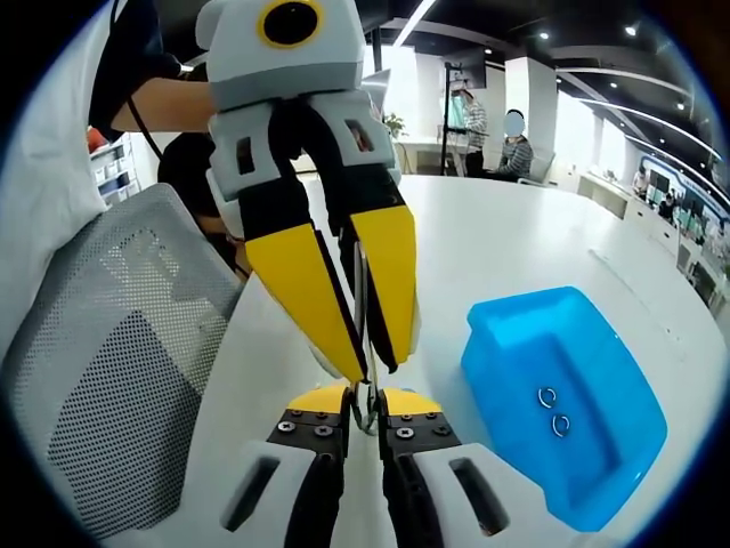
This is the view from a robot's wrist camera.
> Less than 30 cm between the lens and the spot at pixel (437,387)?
yes
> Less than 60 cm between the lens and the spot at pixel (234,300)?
yes
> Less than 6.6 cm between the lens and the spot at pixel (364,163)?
no
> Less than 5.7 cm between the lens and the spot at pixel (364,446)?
no
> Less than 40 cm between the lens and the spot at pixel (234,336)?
yes
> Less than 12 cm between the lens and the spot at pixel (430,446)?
yes
